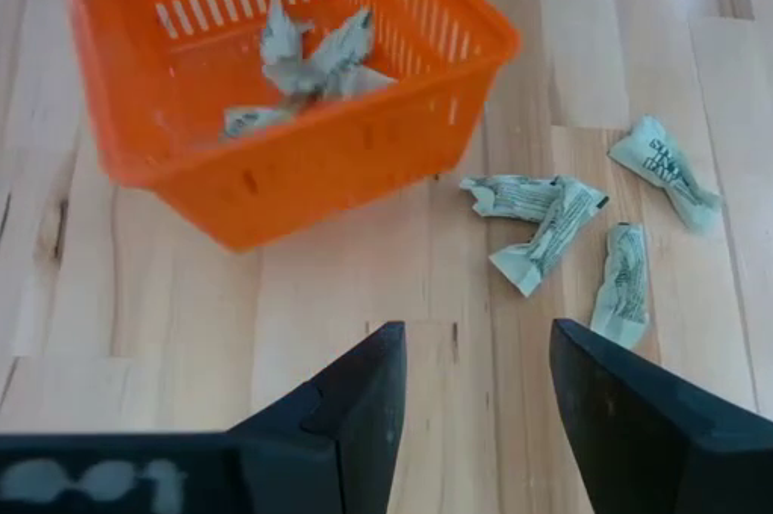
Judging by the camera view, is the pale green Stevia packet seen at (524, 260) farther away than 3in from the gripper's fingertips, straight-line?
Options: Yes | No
Yes
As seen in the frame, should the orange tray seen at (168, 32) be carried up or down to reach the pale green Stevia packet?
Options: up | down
down
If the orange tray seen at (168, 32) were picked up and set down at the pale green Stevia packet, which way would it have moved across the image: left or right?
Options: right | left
right
